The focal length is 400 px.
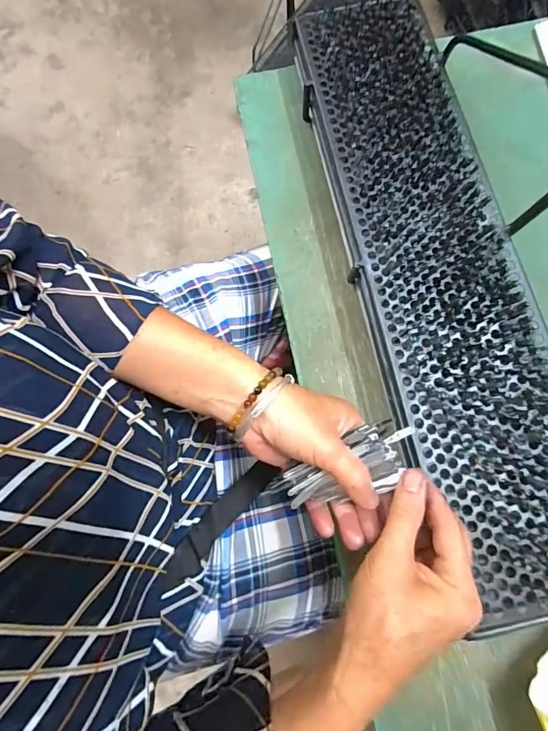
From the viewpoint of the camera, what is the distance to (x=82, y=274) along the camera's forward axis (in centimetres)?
29.4

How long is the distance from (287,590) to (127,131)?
1.286m

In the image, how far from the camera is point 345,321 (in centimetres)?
42.8

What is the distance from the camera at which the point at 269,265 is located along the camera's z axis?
51.9cm

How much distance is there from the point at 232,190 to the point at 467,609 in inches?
42.57

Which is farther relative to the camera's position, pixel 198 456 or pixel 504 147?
pixel 504 147

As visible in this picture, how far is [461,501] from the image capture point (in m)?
0.332

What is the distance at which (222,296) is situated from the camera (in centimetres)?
49.0

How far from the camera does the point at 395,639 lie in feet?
0.820

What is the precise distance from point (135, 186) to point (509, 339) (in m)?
1.126

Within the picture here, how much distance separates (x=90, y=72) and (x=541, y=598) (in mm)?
1656

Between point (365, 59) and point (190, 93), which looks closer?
point (365, 59)

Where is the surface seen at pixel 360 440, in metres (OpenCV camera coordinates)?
(0.063, 0.050, 0.300)

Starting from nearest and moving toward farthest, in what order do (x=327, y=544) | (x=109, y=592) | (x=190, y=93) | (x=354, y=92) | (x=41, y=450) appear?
(x=41, y=450) → (x=109, y=592) → (x=354, y=92) → (x=327, y=544) → (x=190, y=93)

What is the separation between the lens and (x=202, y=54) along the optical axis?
1146mm

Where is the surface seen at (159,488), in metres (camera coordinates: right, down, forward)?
(-0.079, 0.081, 0.303)

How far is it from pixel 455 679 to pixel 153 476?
0.316 m

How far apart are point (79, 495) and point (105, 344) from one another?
0.359 ft

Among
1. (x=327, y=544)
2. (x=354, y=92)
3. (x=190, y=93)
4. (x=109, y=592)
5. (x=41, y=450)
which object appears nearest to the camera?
(x=41, y=450)

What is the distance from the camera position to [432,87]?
360 millimetres

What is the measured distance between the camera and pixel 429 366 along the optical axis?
0.345 metres

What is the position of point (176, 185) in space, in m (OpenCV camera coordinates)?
(-0.280, -0.532, 1.113)

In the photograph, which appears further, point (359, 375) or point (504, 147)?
point (504, 147)
